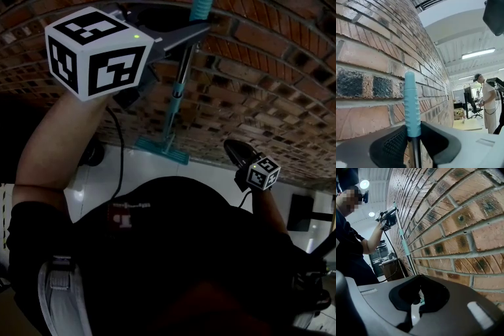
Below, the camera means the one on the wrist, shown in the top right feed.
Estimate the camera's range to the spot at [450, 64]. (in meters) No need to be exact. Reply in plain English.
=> The range from the camera to the spot at [450, 64] is 3.04 meters.
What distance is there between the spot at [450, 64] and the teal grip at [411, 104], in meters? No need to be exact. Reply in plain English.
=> The distance of the spot at [450, 64] from the teal grip at [411, 104] is about 3.45 meters.
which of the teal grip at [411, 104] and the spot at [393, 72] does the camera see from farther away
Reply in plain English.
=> For the teal grip at [411, 104] versus the spot at [393, 72], the deeper object is the spot at [393, 72].
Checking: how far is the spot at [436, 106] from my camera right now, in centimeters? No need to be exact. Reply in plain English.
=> The spot at [436, 106] has a depth from the camera of 44 centimeters.
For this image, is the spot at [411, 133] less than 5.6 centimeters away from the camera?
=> No
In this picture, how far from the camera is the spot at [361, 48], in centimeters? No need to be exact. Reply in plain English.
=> In this image, the depth of the spot at [361, 48] is roughly 10 centimeters.
